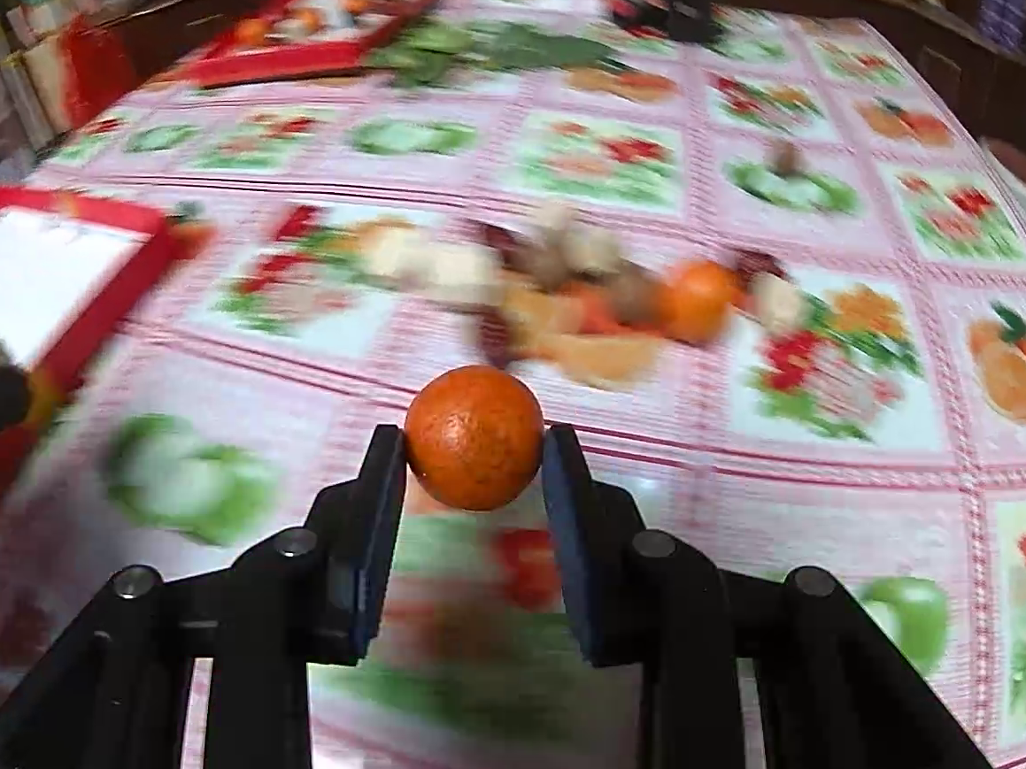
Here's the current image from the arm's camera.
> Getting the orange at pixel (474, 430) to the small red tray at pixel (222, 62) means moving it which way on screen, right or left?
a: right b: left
b: left
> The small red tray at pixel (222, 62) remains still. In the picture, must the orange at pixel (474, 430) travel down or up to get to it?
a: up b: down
a: up
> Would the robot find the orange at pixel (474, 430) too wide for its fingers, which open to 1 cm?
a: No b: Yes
b: Yes
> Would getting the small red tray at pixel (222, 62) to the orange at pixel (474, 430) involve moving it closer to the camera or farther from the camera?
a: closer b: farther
a: closer
